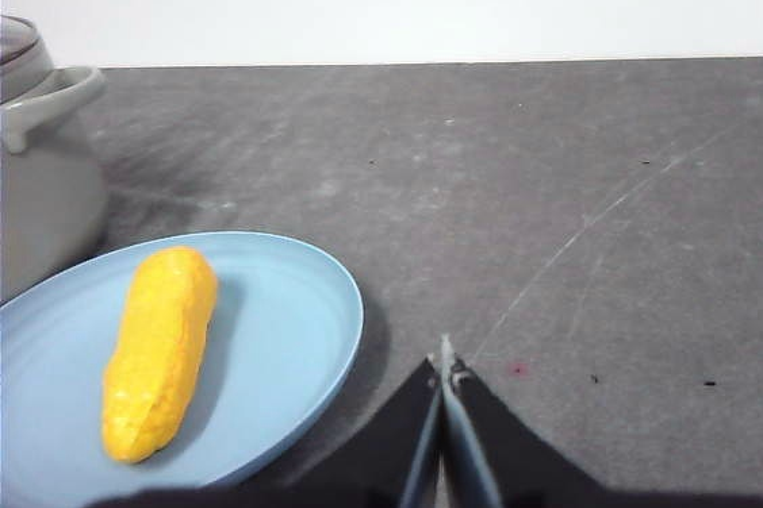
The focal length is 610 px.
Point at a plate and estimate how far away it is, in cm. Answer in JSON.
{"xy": [291, 337], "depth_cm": 32.2}
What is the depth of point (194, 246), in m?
0.376
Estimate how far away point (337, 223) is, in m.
0.431
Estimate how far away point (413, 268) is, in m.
0.379
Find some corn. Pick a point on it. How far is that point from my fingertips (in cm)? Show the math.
Where the fingertips would meet: pixel (443, 371), depth ≈ 13.4 cm
Corn: pixel (156, 350), depth ≈ 27.2 cm
Forward = object depth - fingertip depth = 27.2 - 13.4 = 13.8 cm
Right of the fingertips ≈ -12.8 cm
Down from the fingertips ≈ 1.7 cm
Total distance = √(forward² + right² + down²) = √(13.8² + (-12.8)² + 1.7²) = 18.9 cm
